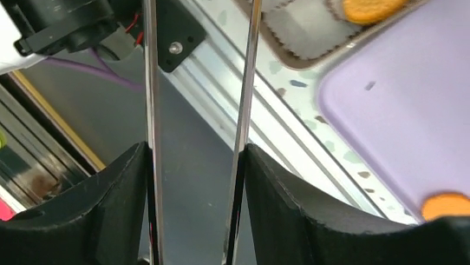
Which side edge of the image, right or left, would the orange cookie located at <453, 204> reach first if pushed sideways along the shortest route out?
right
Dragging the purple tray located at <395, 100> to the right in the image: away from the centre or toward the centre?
away from the centre
